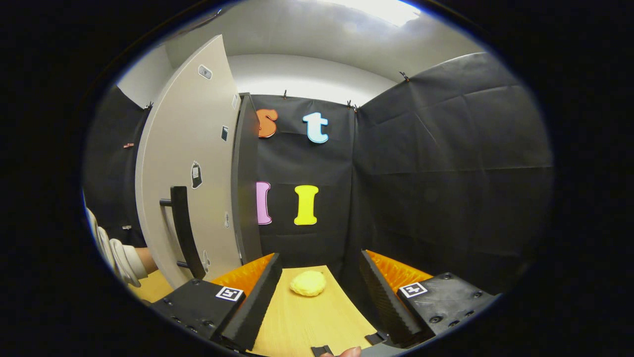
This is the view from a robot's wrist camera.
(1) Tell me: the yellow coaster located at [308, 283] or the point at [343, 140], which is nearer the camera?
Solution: The yellow coaster located at [308, 283]
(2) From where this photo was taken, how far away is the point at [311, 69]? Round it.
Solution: 115 cm
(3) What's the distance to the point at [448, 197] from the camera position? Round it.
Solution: 43 cm
